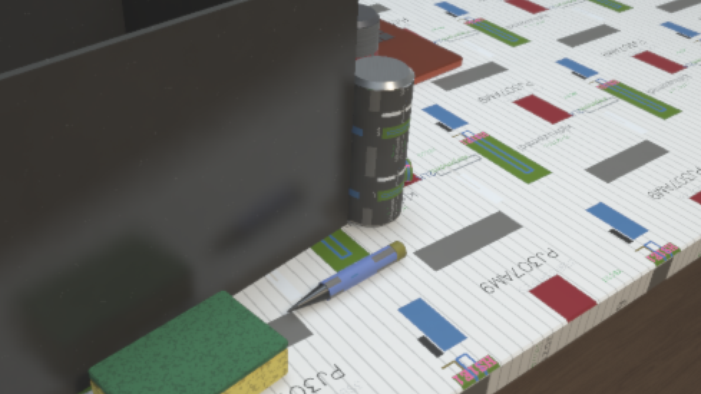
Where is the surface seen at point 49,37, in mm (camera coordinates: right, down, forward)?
(-272, -144, 689)

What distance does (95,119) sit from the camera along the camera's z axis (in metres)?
0.405

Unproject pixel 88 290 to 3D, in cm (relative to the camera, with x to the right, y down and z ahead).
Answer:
(-15.5, 5.5, 45.3)

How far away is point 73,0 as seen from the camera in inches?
27.20

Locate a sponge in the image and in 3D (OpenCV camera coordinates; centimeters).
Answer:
(188,376), at (-9.7, 10.7, 46.0)

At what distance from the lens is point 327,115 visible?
55.4cm

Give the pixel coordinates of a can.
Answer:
[379, 139]

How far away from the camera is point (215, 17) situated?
0.437 meters

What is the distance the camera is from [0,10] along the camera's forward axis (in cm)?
64.5

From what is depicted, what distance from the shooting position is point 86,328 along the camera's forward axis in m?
0.466

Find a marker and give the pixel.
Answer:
[353,275]

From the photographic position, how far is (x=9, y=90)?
36.1cm

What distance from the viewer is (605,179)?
0.710 meters
